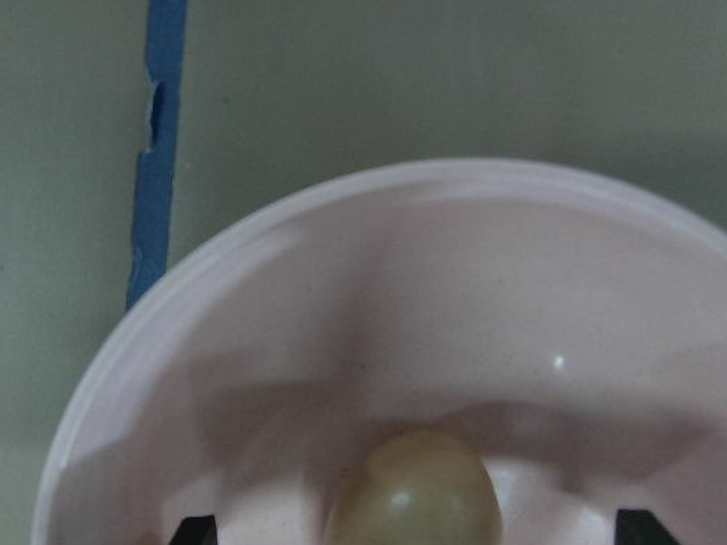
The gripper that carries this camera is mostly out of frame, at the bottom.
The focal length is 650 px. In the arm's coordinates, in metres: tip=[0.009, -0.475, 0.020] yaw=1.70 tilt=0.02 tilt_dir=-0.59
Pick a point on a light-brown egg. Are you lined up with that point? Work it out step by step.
Light-brown egg: at (413, 526)
Spot straight below the gripper: (411, 530)
Gap right in the image ≈ 0.000 m
Gap up in the image ≈ 0.008 m
Image right, in the arm's axes = (cos(yaw), sin(yaw)) = (cos(1.70), sin(1.70)) = (-0.129, 0.992)
Image up, in the arm's axes = (-sin(yaw), cos(yaw)) = (-0.992, -0.129)
Move = gap right · image right + gap up · image up = 0.000 · (-0.129, 0.992) + 0.008 · (-0.992, -0.129) = (-0.008, -0.001) m
Goal = tip + move = (0.009, -0.475) + (-0.008, -0.001) = (0.001, -0.476) m
Length of the move = √((-0.008)² + (-0.001)²) = 0.008 m
Lined up (within 0.02 m)? 0.008 < 0.02, so yes
